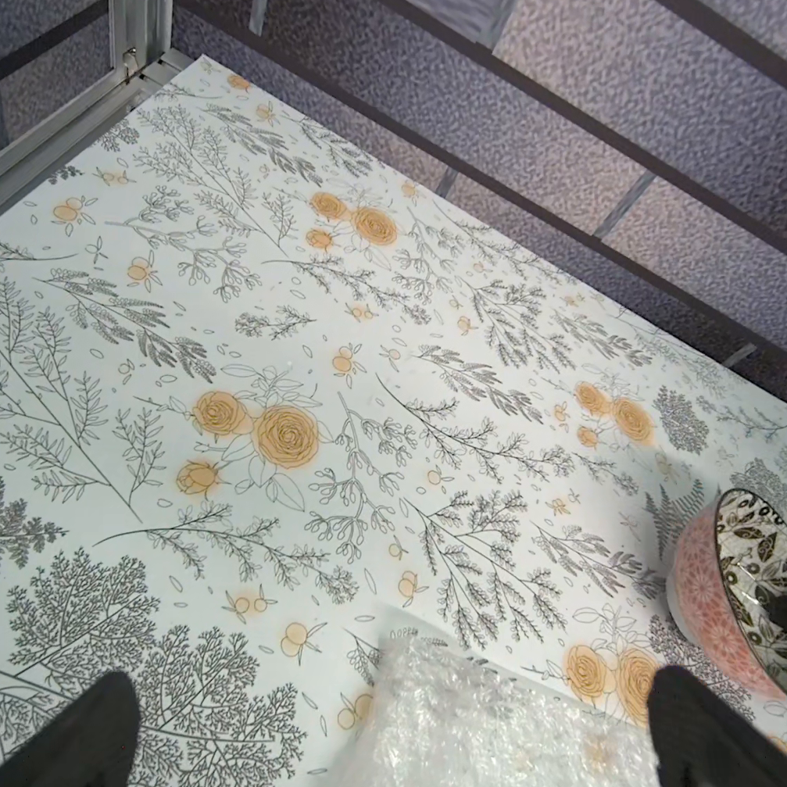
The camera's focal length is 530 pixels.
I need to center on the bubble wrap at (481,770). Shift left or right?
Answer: right
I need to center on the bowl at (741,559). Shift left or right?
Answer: right
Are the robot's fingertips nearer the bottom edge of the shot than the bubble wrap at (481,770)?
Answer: no
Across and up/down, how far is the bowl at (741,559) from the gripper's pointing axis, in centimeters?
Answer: 23.4 to the right, 16.1 down
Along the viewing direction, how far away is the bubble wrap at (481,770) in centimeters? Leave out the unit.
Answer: 26.1
